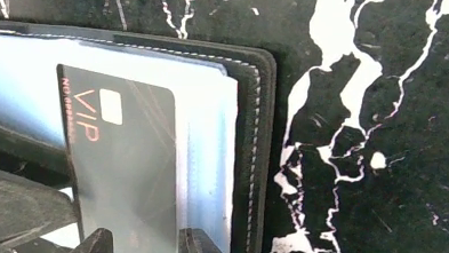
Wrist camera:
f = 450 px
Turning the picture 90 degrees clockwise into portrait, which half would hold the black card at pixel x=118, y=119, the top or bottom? top
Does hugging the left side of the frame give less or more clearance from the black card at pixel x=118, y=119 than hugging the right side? less
